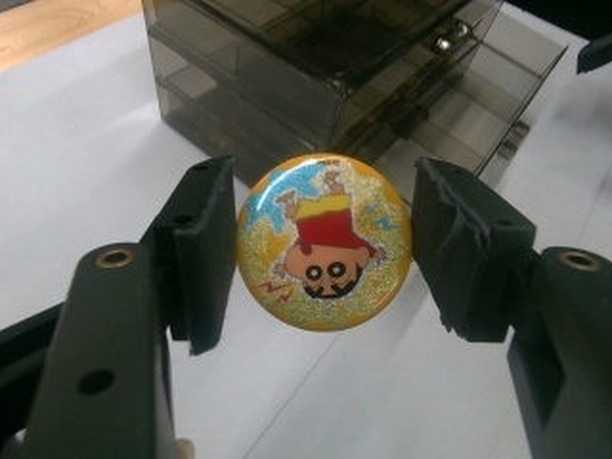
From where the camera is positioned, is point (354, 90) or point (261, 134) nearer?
point (354, 90)

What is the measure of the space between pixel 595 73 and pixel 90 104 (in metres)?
0.472

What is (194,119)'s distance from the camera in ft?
0.859

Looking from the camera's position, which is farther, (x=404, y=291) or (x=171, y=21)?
(x=404, y=291)

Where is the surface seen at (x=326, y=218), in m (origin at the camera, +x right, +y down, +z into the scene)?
(0.004, -0.002, 0.093)

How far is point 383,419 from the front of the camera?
205 millimetres

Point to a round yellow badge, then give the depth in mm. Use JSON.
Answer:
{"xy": [324, 245], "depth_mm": 93}

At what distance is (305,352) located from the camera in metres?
0.217

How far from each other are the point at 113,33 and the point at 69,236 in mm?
200

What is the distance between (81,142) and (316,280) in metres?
0.244

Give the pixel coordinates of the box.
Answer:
(322, 58)

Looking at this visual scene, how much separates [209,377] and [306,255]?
0.138m

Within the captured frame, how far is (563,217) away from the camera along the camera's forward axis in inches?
11.94

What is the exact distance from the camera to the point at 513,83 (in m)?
0.354

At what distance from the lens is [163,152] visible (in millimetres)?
277

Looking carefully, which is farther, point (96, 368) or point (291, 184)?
point (291, 184)

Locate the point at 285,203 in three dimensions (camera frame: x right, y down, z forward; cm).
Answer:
(-0.5, -0.6, 9.3)

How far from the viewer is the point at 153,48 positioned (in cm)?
24.0

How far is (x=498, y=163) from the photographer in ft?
1.058
